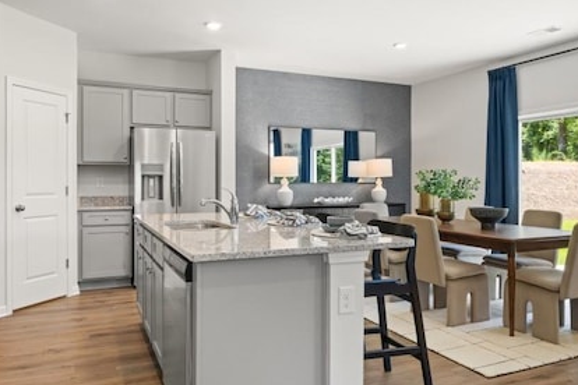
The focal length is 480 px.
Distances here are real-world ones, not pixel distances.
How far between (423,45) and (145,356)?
428 centimetres

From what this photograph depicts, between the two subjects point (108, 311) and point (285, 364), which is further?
point (108, 311)

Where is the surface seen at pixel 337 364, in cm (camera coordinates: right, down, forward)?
(21, 76, 214)

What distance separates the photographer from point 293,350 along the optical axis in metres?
2.10

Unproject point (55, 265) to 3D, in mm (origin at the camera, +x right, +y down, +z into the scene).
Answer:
(-2278, 708, 4644)

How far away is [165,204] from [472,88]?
14.2ft

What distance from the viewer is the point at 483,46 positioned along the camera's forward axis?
17.7 feet

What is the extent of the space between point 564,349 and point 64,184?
448 centimetres

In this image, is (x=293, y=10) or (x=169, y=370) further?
(x=293, y=10)

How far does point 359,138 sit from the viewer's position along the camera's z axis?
22.8ft

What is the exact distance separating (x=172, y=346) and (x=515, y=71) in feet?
17.4

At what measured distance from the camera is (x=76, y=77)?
489 centimetres

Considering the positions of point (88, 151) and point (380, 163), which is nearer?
point (88, 151)

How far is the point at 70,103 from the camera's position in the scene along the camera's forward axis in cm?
474

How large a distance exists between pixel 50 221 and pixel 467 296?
12.6 feet

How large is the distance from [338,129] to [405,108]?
134 cm

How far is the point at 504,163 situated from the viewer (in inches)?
232

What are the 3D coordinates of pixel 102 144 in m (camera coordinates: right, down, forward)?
(-2.11, -0.55, 5.34)

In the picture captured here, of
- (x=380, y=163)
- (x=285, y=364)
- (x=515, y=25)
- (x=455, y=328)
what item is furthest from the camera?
(x=380, y=163)

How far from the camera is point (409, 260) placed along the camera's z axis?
2.61 meters

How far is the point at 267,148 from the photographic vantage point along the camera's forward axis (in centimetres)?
628

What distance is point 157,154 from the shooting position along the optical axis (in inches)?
207

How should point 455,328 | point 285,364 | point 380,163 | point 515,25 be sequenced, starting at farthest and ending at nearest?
point 380,163 > point 515,25 > point 455,328 > point 285,364
